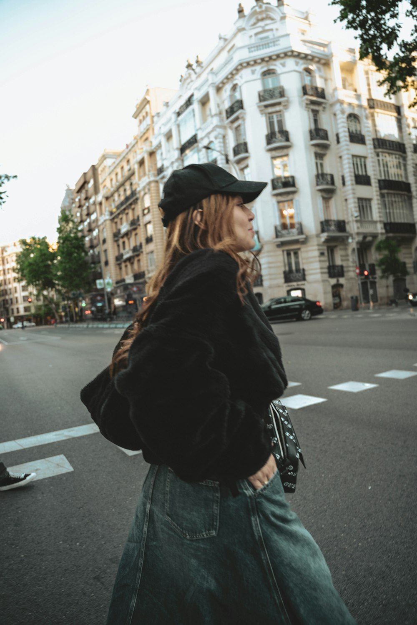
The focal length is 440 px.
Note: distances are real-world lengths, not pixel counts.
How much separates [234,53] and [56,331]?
2944cm

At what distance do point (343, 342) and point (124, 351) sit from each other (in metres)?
10.8

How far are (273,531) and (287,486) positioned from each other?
28cm

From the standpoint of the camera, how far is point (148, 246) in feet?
161

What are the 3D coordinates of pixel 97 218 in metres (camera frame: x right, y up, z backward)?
(-16.69, 14.06, -65.62)

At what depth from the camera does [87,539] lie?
9.10 feet

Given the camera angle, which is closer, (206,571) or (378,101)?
(206,571)

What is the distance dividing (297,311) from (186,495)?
22.5 m

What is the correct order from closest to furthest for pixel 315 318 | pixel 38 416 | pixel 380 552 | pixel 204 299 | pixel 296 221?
pixel 204 299, pixel 380 552, pixel 38 416, pixel 315 318, pixel 296 221

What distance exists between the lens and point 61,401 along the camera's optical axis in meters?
7.38

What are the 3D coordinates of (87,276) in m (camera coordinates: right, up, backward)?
(-18.59, 5.53, -67.06)

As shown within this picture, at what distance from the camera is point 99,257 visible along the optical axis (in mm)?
66375

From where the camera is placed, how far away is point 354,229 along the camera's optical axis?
3397cm

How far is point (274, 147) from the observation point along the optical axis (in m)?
33.4

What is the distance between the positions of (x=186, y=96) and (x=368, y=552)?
43.9 metres

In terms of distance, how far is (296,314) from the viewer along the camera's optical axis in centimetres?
2320

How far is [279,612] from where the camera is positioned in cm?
114

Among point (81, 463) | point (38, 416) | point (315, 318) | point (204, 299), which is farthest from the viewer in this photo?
point (315, 318)

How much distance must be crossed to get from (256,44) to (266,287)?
18249 mm

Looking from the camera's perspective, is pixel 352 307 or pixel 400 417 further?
pixel 352 307

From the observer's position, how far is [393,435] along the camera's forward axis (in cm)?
417

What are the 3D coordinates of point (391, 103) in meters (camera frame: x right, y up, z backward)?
(15.71, 17.93, -37.47)

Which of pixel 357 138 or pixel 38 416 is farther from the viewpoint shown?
pixel 357 138
